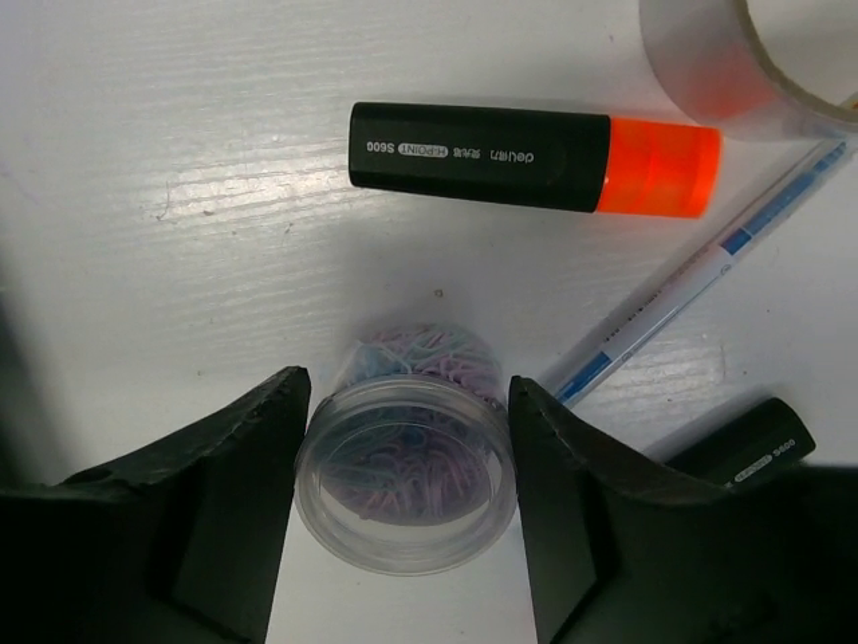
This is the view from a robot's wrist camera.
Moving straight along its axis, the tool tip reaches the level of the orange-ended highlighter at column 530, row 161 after 5 cm.
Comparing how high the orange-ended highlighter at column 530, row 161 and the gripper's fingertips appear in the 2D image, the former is higher.
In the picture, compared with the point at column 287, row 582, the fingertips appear higher.
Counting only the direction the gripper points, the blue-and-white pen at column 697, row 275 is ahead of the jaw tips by 4 cm.
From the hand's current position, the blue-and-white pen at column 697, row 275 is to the right.
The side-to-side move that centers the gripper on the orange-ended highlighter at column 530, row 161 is 3 cm right.
